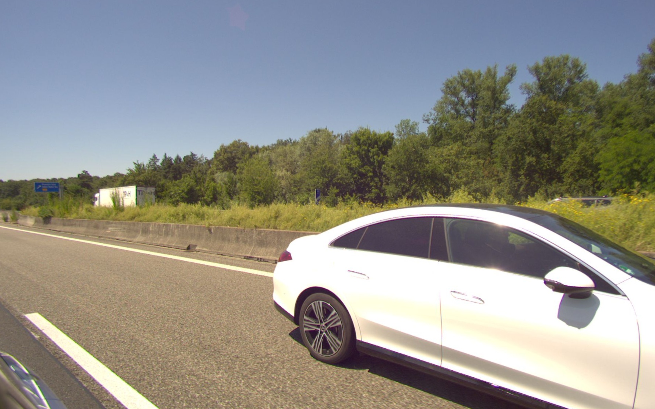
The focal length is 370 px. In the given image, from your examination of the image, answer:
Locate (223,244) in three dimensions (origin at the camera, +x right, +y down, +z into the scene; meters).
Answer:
(-3.18, 1.20, 11.16)

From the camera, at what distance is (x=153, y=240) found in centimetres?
1407

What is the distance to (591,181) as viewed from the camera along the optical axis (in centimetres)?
4700

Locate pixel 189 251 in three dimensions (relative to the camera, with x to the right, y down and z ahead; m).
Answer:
(-4.51, 1.49, 11.94)

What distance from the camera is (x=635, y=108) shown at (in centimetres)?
5867

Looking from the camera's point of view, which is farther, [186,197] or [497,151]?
[497,151]

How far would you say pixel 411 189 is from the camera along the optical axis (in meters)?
33.4

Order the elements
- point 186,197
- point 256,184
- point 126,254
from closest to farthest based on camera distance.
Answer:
1. point 126,254
2. point 256,184
3. point 186,197

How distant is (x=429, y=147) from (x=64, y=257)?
93.2 ft

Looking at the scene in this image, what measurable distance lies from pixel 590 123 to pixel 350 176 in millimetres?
32823

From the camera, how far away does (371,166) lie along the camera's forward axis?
4041 cm

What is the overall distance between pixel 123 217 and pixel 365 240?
16.7m

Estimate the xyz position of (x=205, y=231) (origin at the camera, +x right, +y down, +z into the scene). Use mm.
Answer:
(-4009, 870, 11953)

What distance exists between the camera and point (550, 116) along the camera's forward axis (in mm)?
53744

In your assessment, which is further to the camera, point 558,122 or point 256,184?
point 558,122

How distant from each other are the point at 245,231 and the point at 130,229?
8270mm

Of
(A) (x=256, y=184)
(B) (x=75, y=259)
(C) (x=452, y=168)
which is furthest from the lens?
(A) (x=256, y=184)

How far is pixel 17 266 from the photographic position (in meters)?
9.01

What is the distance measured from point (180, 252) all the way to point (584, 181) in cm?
5226

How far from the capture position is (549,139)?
5153cm

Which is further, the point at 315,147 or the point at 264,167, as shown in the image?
the point at 264,167

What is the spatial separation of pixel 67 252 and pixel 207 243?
15.4ft

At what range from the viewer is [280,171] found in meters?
59.4
